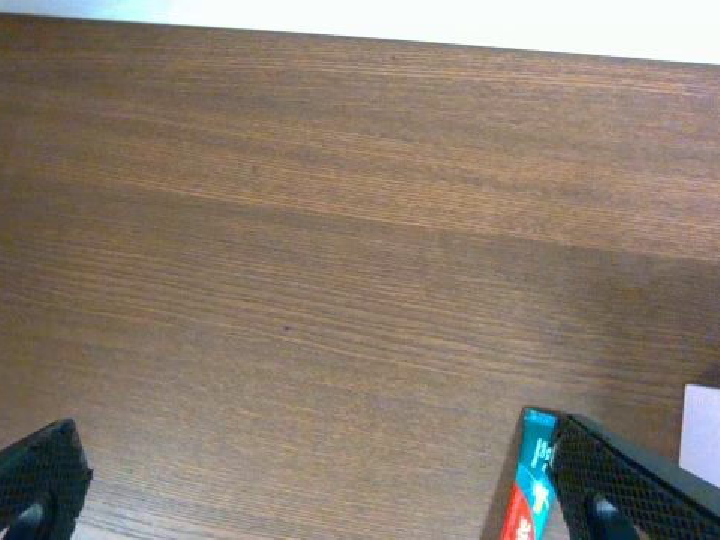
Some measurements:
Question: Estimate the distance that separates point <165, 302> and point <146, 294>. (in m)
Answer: 0.018 meters.

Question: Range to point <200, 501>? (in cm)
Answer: 35.4 centimeters.

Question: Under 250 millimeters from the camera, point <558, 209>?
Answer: No.

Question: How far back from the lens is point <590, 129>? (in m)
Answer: 0.376 meters.

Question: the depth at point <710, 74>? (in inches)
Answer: 14.9 inches.

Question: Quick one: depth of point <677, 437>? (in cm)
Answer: 34.6 centimeters.

